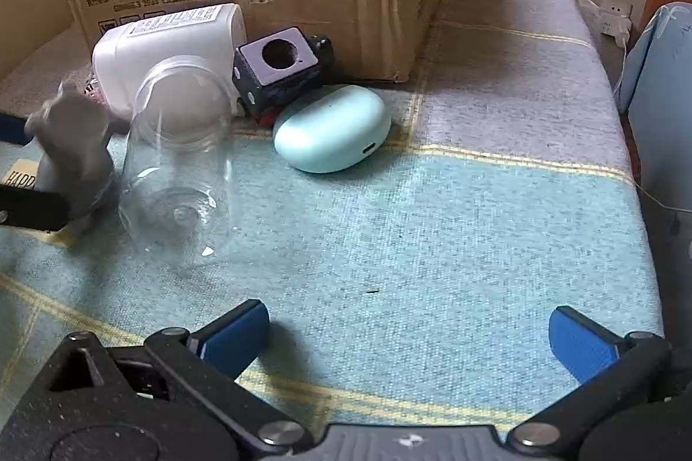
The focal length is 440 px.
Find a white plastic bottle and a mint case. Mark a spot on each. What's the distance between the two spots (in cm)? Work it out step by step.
White plastic bottle: pixel (163, 40), depth ≈ 18.1 cm
Mint case: pixel (332, 128), depth ≈ 18.8 cm
Gap across the image ≈ 10.2 cm
Depth gap = 18.8 − 18.1 = 0.7 cm
Distance = √(gap across the image² + depth gap²) = √(10.2² + 0.7²) = 10.2 cm
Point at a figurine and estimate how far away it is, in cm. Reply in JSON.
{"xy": [70, 152], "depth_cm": 14.2}
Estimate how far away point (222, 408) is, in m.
0.061
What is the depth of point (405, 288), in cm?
16.0
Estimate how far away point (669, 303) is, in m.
0.550
